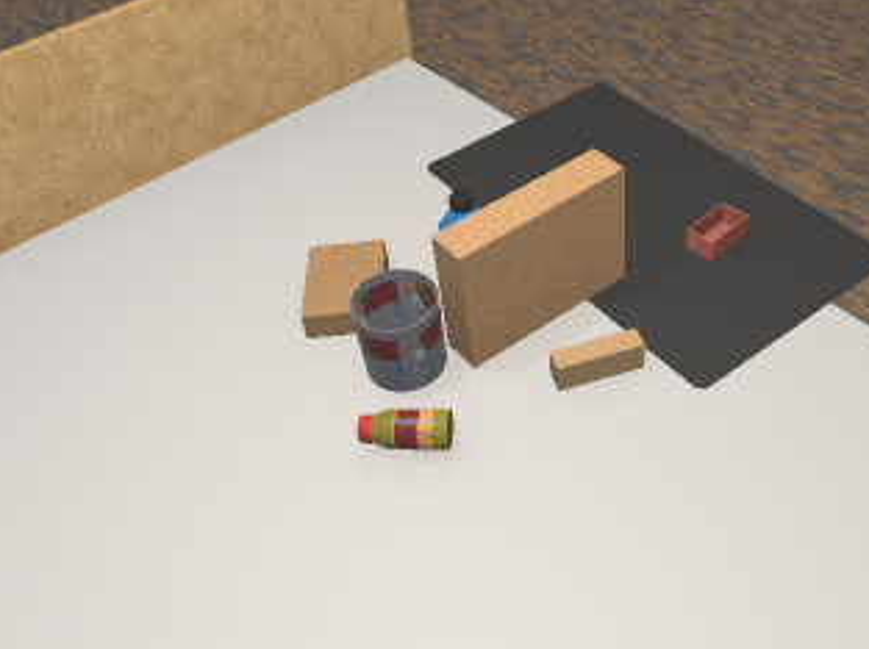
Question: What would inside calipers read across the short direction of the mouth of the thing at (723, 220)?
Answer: 36 millimetres

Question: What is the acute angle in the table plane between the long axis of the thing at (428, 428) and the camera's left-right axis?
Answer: 8°

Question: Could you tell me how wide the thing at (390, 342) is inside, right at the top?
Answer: 95 millimetres

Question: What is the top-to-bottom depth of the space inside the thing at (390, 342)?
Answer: 97 millimetres

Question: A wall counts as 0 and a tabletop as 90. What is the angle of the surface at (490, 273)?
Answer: 0°

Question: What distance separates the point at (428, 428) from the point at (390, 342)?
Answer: 103 millimetres

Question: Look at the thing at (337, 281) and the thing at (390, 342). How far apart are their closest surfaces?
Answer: 10 millimetres

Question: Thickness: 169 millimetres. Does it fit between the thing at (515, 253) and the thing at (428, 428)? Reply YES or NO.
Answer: NO

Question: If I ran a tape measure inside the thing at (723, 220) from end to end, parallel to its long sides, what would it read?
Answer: 68 millimetres

